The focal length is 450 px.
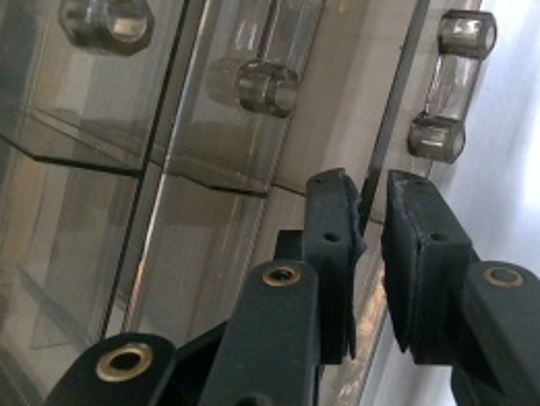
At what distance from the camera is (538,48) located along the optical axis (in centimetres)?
10.4

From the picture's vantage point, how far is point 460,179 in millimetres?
111

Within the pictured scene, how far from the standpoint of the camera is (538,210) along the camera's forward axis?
10.1 cm

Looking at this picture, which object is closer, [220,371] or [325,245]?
[220,371]

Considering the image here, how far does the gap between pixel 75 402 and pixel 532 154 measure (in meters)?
0.11

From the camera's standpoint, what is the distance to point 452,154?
0.327 ft

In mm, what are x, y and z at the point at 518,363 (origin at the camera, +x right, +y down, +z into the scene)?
(30, 19, 50)

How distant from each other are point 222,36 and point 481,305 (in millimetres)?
69

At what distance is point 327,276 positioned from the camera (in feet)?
0.26

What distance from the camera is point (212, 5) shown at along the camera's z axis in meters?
0.09

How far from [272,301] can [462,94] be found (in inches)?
2.68

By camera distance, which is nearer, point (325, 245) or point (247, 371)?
point (247, 371)

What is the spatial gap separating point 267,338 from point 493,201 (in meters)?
0.08

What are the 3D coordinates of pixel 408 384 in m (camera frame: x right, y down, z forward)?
(0.036, 0.047, 0.111)

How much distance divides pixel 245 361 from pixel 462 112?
78 mm

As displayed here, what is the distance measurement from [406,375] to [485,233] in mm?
42

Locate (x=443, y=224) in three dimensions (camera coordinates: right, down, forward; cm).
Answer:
(3.2, 0.4, 7.8)

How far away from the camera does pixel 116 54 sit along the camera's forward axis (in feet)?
0.23

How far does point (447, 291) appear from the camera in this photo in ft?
0.25

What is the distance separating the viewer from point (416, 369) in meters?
0.11
